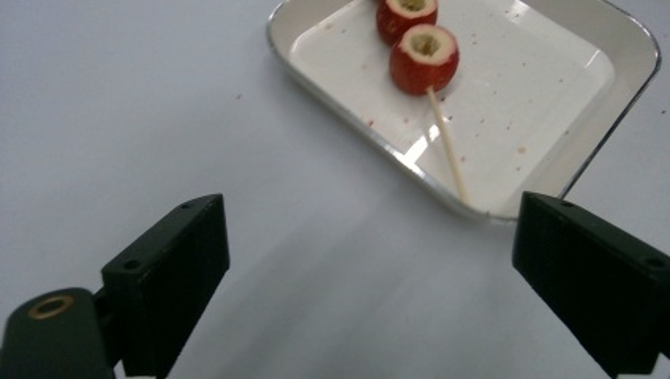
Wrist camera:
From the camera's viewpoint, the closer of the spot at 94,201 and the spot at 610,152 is the spot at 94,201.
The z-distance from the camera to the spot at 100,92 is 6.3 in.
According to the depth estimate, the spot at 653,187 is 6.1 in from the camera.
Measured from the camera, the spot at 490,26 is 7.4 in away.
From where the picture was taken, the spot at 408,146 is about 6.0 in away.
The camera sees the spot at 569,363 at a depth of 4.8 in.
